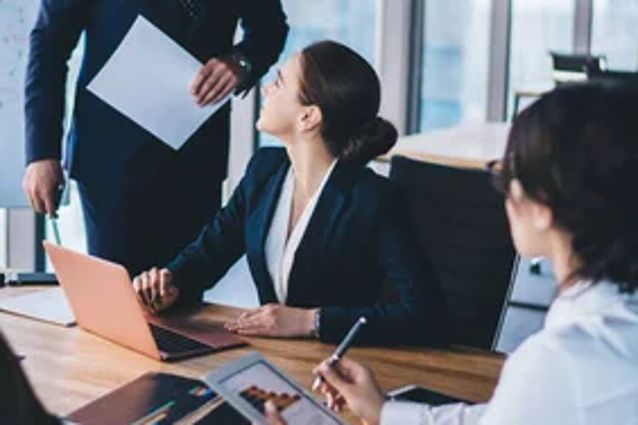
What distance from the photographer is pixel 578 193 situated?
4.53 feet

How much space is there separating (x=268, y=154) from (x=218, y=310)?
0.40 meters

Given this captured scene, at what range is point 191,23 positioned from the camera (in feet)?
8.93

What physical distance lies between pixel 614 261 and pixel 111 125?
152 centimetres

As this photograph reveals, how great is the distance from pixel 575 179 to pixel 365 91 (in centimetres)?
106

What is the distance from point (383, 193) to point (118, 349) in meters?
0.63

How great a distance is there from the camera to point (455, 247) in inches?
107

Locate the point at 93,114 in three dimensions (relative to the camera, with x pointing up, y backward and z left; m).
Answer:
(0.22, -2.67, 0.51)

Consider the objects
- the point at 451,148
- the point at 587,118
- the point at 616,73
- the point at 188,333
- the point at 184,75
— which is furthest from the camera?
the point at 616,73

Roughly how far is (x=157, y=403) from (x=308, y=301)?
675 millimetres

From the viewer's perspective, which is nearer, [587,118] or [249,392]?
[587,118]

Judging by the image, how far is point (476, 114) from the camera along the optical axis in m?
8.79

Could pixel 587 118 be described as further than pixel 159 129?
No

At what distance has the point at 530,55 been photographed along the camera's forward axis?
31.5 ft

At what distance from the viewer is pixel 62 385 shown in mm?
1828

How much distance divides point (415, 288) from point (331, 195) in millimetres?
274

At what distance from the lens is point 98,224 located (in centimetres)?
275

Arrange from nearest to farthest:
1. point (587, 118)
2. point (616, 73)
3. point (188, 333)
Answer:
1. point (587, 118)
2. point (188, 333)
3. point (616, 73)

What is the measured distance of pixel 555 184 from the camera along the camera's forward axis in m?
1.39

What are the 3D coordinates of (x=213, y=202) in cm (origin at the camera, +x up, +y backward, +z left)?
(2, -280, 25)

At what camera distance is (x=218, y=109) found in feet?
8.90

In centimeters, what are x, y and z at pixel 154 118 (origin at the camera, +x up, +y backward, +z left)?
(21, -263, 37)

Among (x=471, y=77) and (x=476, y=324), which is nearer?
(x=476, y=324)
